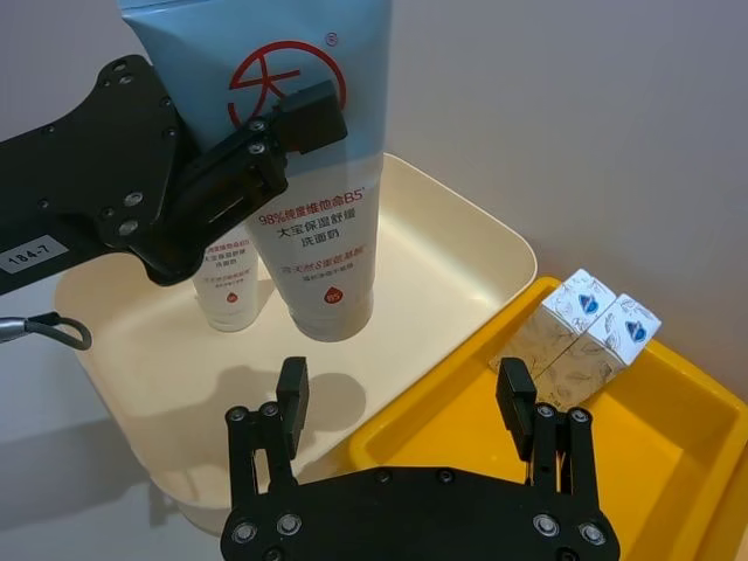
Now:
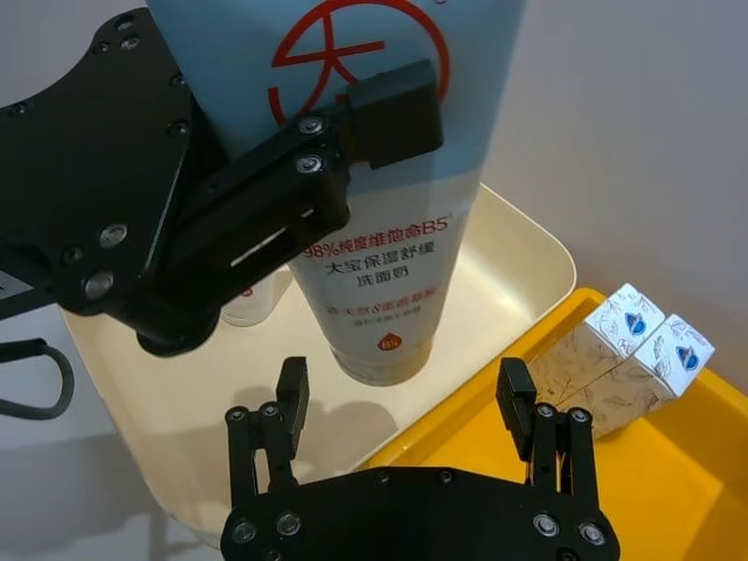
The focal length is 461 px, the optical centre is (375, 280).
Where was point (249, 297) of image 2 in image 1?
[234, 303]
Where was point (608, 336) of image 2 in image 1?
[563, 315]
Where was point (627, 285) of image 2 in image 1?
[580, 271]
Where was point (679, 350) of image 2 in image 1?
[628, 324]
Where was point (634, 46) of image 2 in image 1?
[566, 56]
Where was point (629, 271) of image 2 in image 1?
[584, 259]
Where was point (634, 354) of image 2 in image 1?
[587, 331]
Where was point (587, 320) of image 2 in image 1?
[544, 303]
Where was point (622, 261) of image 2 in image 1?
[577, 250]
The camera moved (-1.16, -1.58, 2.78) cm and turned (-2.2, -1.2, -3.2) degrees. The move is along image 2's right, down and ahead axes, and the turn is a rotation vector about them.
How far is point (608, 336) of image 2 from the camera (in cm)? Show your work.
Same point in image 1: (563, 315)
Lens distortion: small
With the camera's turn undone = (563, 315) rotated by (2.2, 1.2, 3.2) degrees = (572, 308)
Disparity in x = 572 - 608 = -36 px
Pixels from centre = 572 - 375 = 197 px
Depth = (focal length · move right - pixels from centre · move ahead) / disparity = (461 · (-1.16) - 197 · 2.78) / (-36) = (-534.76 - 547.66) / (-36) = -1082.42 / (-36) = 30.1 cm
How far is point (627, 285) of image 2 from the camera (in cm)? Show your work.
Same point in image 1: (580, 271)
Lens distortion: small
With the camera's turn undone = (580, 271) rotated by (2.2, 1.2, 3.2) degrees = (593, 265)
Disparity in x = 593 - 627 = -34 px
Pixels from centre = 593 - 375 = 218 px
Depth = (focal length · move right - pixels from centre · move ahead) / disparity = (461 · (-1.16) - 218 · 2.78) / (-34) = (-534.76 - 606.04) / (-34) = -1140.8 / (-34) = 33.6 cm
